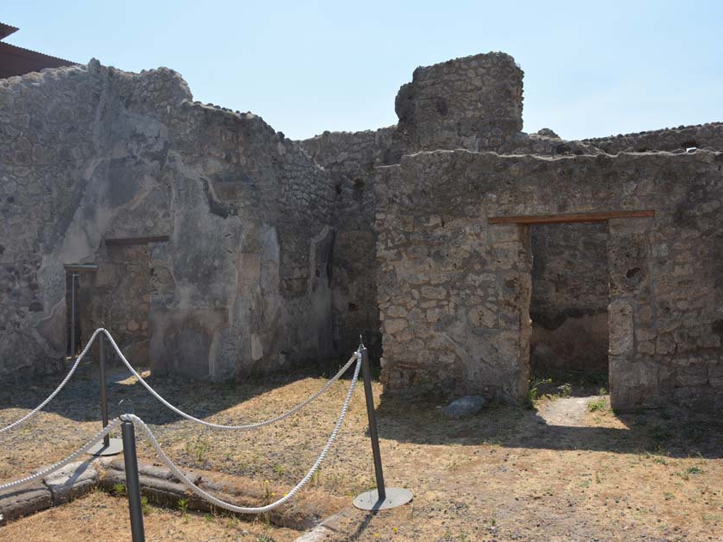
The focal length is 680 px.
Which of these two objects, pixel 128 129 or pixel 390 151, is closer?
pixel 128 129

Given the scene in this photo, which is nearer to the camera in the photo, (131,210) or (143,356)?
(131,210)

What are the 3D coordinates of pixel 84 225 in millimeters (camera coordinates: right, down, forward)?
(-3977, -652, 9729)

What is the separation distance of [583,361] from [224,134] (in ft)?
19.9

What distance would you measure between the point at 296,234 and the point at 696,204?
5703 mm

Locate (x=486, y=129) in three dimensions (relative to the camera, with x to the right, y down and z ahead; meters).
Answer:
(2.01, -2.28, 10.95)

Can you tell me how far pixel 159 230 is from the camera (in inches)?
376

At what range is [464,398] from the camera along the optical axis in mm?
7155

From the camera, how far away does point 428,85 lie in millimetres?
11255

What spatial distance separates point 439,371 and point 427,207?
1.81 metres

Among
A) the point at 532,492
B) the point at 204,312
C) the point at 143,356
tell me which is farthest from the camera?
the point at 143,356

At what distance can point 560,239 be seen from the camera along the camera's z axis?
10.0 m

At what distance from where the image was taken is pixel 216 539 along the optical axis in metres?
4.51

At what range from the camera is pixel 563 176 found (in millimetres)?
6924

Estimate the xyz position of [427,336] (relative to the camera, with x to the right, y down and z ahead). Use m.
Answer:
(0.73, 0.72, 7.49)

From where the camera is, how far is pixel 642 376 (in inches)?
264

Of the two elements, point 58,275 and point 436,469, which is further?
point 58,275

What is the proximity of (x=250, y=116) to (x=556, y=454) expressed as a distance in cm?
625

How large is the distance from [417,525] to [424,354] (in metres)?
3.39

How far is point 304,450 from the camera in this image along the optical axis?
19.3ft

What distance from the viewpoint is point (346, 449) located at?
5.91m

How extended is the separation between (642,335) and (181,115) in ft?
21.4

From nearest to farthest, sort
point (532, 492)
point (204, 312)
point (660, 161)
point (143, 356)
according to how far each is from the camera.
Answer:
1. point (532, 492)
2. point (660, 161)
3. point (204, 312)
4. point (143, 356)
